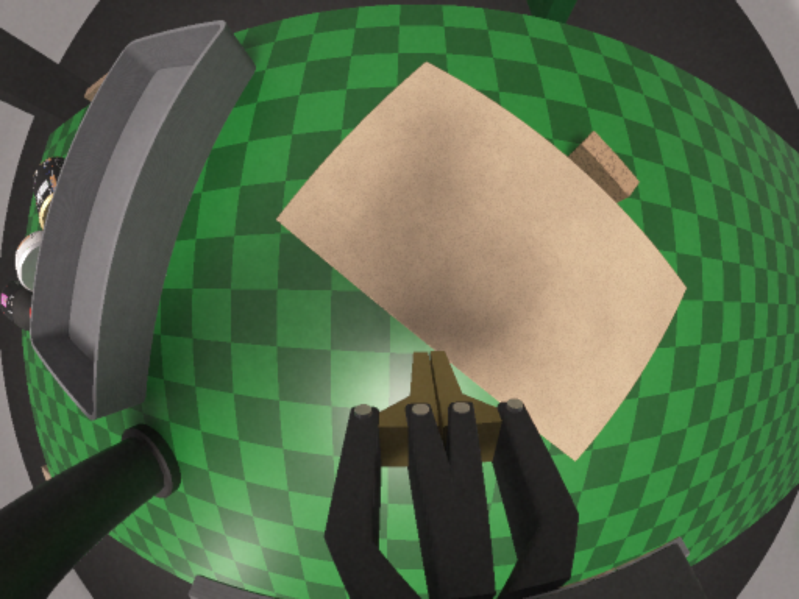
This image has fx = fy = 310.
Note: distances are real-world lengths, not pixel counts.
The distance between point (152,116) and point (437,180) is 37 cm.
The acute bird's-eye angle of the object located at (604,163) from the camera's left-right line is 46 deg.
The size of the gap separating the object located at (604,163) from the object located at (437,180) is 5 cm.
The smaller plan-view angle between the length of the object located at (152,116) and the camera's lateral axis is 71 deg.
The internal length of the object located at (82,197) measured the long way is 39 cm.
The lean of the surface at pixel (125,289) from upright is 0 deg.
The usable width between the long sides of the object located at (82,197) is 19 cm.
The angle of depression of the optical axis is 87 deg.
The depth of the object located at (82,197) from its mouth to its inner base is 7 cm.
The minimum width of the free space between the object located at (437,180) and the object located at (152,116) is 15 cm.
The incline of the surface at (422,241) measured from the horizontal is 0 deg.
